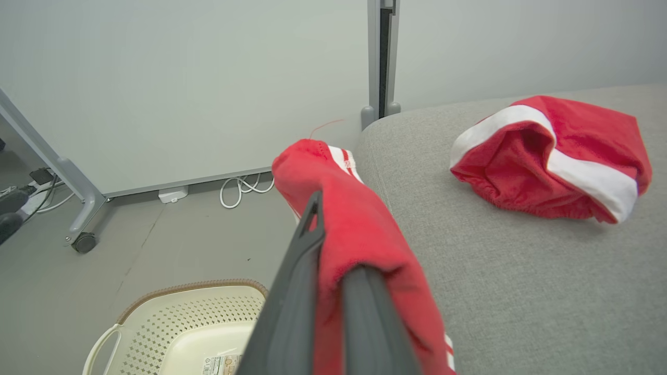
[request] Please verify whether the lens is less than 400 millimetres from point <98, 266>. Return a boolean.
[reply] false
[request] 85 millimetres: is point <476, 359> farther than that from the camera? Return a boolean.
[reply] true
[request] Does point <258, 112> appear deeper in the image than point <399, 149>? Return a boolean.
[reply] true
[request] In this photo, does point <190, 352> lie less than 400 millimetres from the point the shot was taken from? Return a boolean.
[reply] false
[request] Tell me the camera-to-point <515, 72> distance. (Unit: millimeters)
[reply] 715 millimetres
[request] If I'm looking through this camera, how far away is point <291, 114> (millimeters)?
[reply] 742 millimetres
